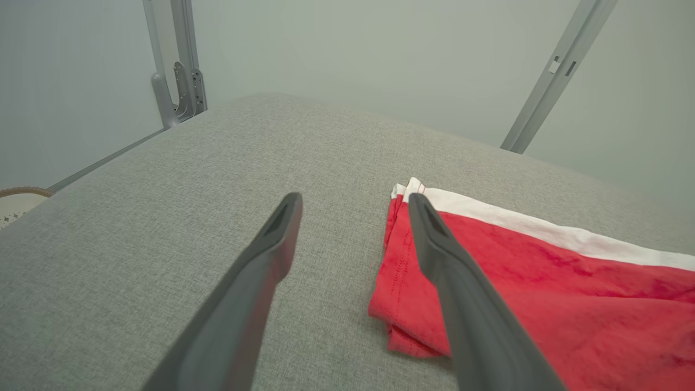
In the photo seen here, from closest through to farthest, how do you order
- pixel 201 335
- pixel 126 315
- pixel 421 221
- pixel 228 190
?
pixel 201 335, pixel 421 221, pixel 126 315, pixel 228 190

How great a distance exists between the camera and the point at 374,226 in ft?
0.74

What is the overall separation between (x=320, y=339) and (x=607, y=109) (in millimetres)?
790

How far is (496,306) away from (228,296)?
0.217 ft

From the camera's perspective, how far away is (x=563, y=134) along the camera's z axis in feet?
2.10

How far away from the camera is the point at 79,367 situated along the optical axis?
123 millimetres

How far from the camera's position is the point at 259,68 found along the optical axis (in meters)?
0.70

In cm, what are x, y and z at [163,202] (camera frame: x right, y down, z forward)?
(-14.8, 1.1, 21.0)

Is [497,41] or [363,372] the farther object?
[497,41]

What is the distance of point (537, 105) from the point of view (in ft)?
2.04

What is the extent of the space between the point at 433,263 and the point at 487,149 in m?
0.36

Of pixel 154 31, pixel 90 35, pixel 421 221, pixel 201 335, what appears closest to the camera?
pixel 201 335

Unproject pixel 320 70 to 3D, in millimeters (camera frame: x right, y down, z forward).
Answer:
(-71, -302, 677)

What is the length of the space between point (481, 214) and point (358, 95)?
531 millimetres

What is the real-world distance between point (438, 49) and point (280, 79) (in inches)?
15.84

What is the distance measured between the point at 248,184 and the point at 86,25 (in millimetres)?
538

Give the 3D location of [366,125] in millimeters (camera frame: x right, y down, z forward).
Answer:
(26, -89, 375)

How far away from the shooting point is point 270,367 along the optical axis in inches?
5.63

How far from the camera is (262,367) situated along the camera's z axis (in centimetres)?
14.2

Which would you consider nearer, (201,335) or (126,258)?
(201,335)

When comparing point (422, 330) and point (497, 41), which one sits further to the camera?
point (497, 41)

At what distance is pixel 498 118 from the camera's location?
662 mm

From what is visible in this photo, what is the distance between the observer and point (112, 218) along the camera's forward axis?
0.19m
